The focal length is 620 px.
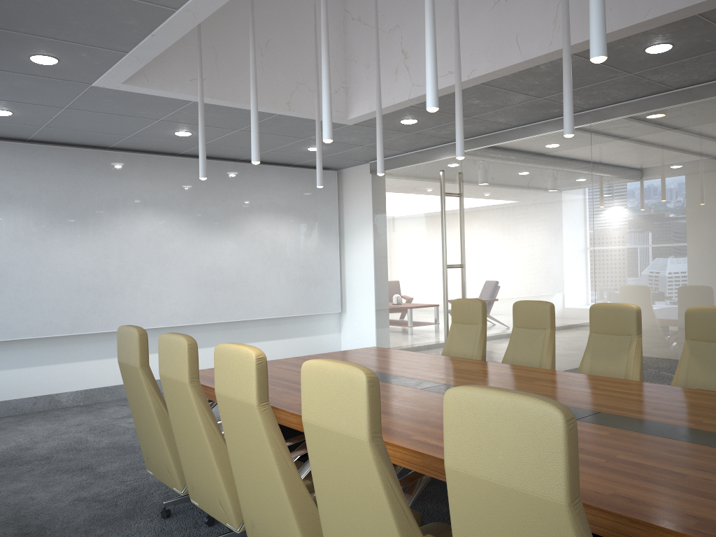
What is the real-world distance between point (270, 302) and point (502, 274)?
3.80 m

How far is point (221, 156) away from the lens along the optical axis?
31.1ft

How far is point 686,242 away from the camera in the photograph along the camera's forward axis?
639cm

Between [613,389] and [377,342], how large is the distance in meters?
6.30

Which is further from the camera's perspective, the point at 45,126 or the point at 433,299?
the point at 433,299

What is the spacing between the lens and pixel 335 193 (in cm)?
1086

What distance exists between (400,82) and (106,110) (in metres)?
3.13

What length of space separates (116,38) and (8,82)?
64.7 inches

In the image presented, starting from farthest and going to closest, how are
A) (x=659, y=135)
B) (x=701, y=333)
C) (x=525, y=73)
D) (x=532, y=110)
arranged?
1. (x=532, y=110)
2. (x=659, y=135)
3. (x=525, y=73)
4. (x=701, y=333)

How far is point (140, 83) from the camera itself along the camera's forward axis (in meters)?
5.75

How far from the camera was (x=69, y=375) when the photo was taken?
831 cm

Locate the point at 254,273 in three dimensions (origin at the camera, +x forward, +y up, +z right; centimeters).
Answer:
(984, -8, -164)

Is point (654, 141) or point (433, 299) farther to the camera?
point (433, 299)

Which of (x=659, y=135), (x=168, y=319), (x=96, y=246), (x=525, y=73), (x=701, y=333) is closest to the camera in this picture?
(x=701, y=333)

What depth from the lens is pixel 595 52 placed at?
104 inches

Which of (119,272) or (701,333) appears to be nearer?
(701,333)

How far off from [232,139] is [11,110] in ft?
8.63

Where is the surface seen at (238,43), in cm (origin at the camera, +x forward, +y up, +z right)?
(639, 232, -123)

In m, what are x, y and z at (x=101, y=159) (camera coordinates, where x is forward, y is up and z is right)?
(8.41, 1.48, -3.48)

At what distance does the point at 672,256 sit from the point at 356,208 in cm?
543

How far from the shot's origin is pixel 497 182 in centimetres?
828

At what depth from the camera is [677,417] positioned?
11.1 feet

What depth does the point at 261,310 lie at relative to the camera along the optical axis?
9.90 meters
